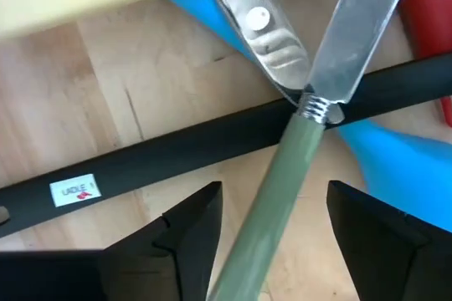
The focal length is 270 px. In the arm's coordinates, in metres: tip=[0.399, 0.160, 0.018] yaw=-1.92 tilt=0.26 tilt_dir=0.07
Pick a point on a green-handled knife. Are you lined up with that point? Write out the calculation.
Green-handled knife: at (274, 181)
Where the gripper would land: (281, 195)
Offset right in the image ~ -0.003 m
Offset up in the image ~ 0.008 m
Image right, in the arm's axes = (cos(yaw), sin(yaw)) = (cos(-1.92), sin(-1.92)) = (-0.342, -0.940)
Image up, in the arm's axes = (-sin(yaw), cos(yaw)) = (0.940, -0.342)
Move = offset right * image right + offset up * image up = -0.003 * (-0.342, -0.940) + 0.008 * (0.940, -0.342) = (0.009, 0.000) m
Target = tip + move = (0.399, 0.160) + (0.009, 0.000) = (0.408, 0.160) m
Length of the move = sqrt(0.009**2 + 0.000**2) = 0.009 m
Lined up (within 0.02 m)? 0.009 < 0.02, so yes
